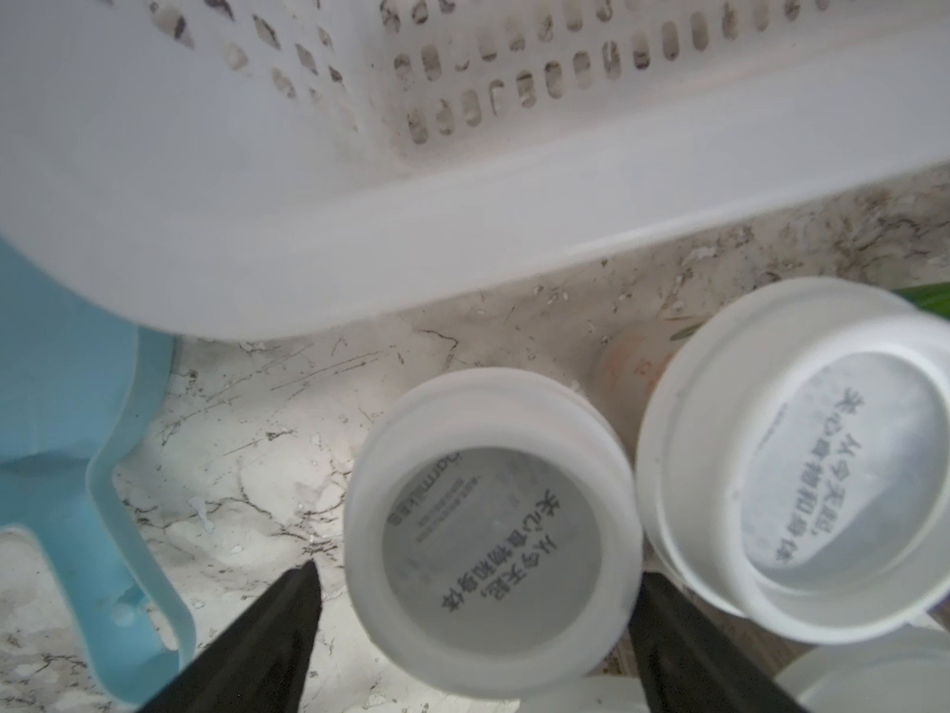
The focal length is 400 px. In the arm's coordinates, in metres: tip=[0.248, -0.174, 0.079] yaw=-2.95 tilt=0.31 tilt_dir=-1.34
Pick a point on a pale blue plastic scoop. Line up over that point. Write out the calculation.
Pale blue plastic scoop: pixel (31, 382)
Going straight down, the gripper lands at: (473, 467)
Gap right in the image ≈ -0.175 m
Gap up in the image ≈ 0.035 m
Image right, in the arm's axes = (cos(yaw), sin(yaw)) = (cos(-2.95), sin(-2.95)) = (-0.982, -0.190)
Image up, in the arm's axes = (-sin(yaw), cos(yaw)) = (0.190, -0.982)
Move = gap right × image right + gap up × image up = -0.175 × (-0.982, -0.190) + 0.035 × (0.190, -0.982) = (0.178, -0.001) m
Target = tip + move = (0.248, -0.174) + (0.178, -0.001) = (0.426, -0.175) m
Length of the move = √(0.178² + (-0.001)²) = 0.178 m
Lined up already (within 0.02 m)? 0.178 ≥ 0.02, so no
